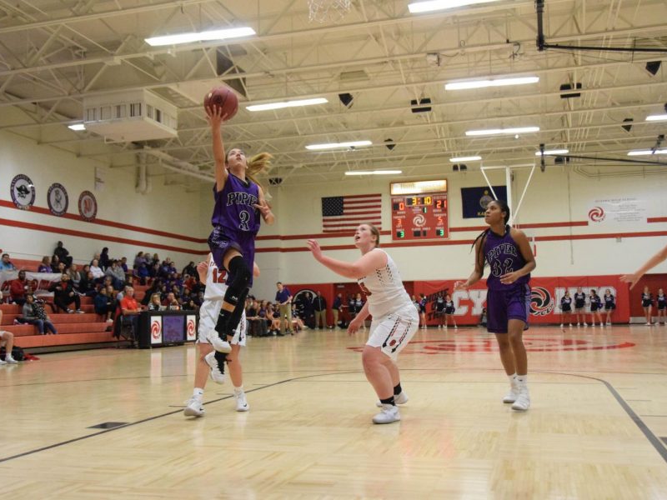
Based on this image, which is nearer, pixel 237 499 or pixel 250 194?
pixel 237 499

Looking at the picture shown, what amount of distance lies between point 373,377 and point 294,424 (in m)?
0.68

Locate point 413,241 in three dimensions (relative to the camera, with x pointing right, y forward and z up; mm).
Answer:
(3744, 28341, 413)

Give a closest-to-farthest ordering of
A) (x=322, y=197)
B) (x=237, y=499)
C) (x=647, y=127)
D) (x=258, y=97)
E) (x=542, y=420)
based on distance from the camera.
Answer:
(x=237, y=499) < (x=542, y=420) < (x=258, y=97) < (x=647, y=127) < (x=322, y=197)

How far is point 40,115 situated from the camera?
20073 mm

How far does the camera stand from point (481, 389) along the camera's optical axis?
608cm

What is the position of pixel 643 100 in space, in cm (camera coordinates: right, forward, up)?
(1081, 2093, 522)

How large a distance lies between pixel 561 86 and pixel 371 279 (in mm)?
16229

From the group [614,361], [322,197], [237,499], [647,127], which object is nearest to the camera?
[237,499]

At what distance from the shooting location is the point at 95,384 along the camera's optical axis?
739 centimetres

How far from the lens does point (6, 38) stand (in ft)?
51.9

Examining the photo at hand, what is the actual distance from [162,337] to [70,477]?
43.4 ft

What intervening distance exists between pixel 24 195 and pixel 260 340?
8975 millimetres

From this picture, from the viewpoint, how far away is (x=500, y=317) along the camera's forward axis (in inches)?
202

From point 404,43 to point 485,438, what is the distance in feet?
47.6

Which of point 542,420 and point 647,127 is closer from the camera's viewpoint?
point 542,420

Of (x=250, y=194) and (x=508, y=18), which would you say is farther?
(x=508, y=18)

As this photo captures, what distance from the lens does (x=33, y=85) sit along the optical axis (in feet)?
62.3

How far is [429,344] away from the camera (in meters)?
15.1

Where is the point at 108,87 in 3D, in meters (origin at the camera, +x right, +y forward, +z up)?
(-6.70, 18.11, 4.86)

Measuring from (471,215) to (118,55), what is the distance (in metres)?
17.9

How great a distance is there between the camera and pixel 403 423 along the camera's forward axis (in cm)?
432

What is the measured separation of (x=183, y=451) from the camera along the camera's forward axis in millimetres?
3536
